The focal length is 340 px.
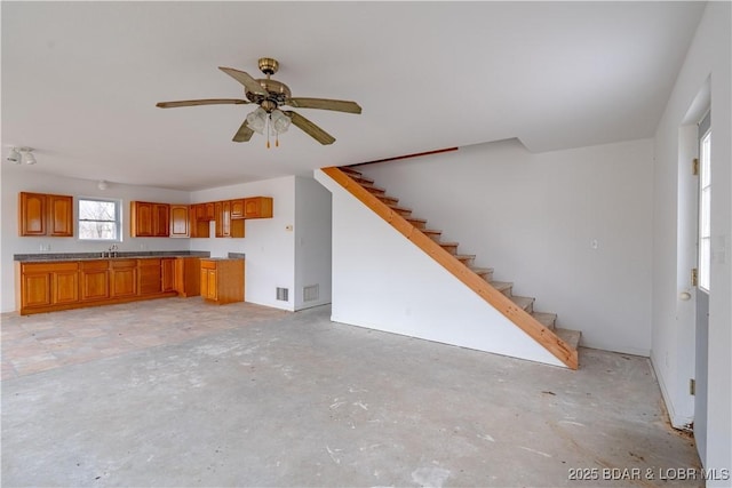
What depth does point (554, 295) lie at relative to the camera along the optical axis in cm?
446

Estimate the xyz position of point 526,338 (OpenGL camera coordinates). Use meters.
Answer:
(1.82, -1.07, -3.80)

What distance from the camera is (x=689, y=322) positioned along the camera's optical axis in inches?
93.6

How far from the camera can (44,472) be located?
1.93 metres

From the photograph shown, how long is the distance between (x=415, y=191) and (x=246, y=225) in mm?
3752

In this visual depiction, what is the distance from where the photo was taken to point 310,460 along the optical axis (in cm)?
204

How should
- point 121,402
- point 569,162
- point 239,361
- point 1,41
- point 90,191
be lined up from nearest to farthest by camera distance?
point 1,41, point 121,402, point 239,361, point 569,162, point 90,191

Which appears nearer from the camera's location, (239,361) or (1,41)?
(1,41)

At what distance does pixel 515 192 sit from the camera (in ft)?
15.4

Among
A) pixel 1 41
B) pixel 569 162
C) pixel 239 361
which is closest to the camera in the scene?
pixel 1 41

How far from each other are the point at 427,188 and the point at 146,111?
152 inches

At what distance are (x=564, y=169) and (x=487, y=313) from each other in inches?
84.2

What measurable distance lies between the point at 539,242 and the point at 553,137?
1404 millimetres

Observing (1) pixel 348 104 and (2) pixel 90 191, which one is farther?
(2) pixel 90 191

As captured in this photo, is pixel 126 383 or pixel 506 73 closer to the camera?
pixel 506 73

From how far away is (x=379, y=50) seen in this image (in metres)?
2.11

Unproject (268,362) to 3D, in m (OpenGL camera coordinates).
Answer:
(-1.06, -1.29, -3.63)

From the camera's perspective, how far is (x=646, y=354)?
390 cm

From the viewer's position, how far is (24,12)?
1754 millimetres

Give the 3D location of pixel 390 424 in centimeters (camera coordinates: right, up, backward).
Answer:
(18, -131, -243)

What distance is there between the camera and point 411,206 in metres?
5.65

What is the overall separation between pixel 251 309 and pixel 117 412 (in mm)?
3842

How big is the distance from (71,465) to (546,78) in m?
4.01
